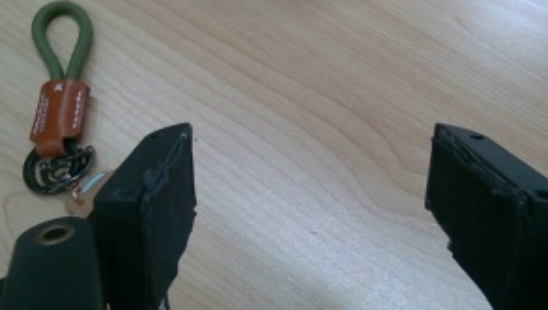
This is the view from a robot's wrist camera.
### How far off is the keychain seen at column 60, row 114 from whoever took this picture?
19.6 cm

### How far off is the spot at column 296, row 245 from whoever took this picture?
18.4 cm

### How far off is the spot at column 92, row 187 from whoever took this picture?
19.3 cm

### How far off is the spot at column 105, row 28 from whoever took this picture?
23.6 cm

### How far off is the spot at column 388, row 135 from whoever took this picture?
20.9 cm

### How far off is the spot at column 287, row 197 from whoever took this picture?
19.4 cm

